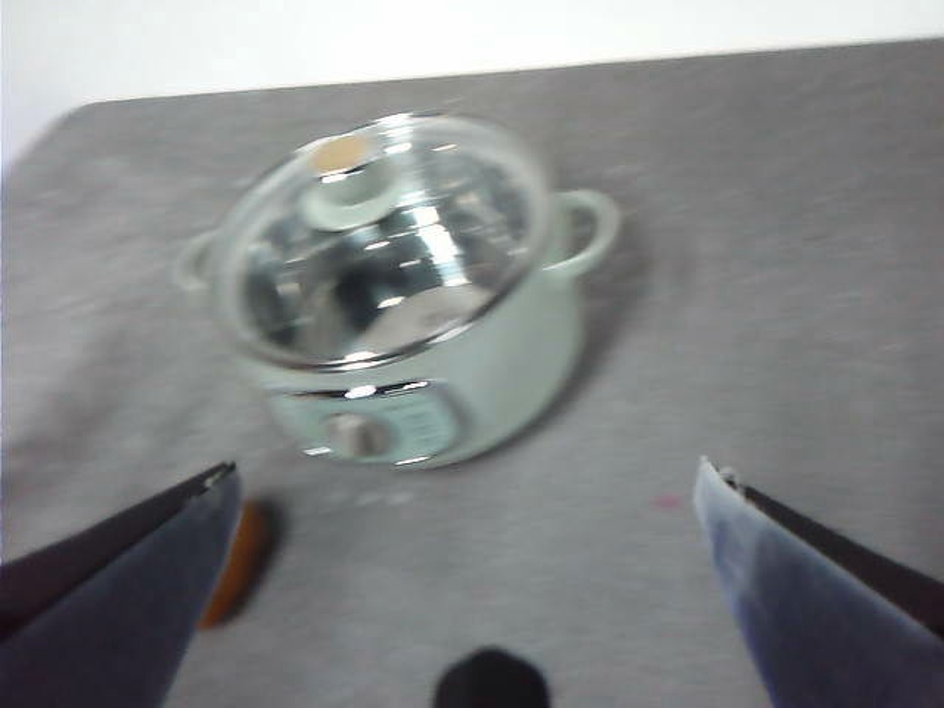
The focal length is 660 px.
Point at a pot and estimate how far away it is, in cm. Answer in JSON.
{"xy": [388, 283], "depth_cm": 54.2}
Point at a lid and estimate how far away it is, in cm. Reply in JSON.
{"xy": [372, 247], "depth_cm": 51.9}
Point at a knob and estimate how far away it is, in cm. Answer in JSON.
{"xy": [356, 434], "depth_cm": 38.8}
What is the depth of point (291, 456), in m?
0.504
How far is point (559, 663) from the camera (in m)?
0.370
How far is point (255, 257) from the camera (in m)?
0.476
